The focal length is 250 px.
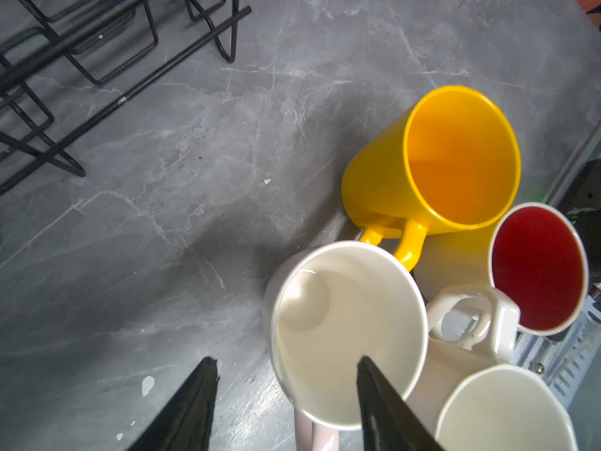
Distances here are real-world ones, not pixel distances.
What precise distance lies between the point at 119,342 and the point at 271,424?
134 mm

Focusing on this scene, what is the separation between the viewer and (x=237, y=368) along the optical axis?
0.200 metres

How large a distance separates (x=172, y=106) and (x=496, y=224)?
25.7cm

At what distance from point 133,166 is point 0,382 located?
0.167 meters

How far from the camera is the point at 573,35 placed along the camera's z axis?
33.2cm

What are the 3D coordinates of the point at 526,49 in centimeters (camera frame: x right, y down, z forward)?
(26.5, -19.4, 31.2)

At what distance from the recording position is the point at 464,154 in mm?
187

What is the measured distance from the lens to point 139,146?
0.199 meters

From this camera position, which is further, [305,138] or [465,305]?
[305,138]

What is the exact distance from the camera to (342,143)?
243mm

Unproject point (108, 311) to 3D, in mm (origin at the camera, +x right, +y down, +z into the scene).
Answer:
(-145, 61, 182)

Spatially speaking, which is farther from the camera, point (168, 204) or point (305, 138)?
point (305, 138)

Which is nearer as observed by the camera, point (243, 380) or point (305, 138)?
point (243, 380)

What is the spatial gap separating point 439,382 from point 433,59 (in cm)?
29.2

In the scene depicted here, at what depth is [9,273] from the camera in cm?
16.9

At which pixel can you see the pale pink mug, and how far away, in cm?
(331, 313), 19.5 cm

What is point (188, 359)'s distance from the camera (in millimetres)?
193

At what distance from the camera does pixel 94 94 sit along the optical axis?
0.638 ft
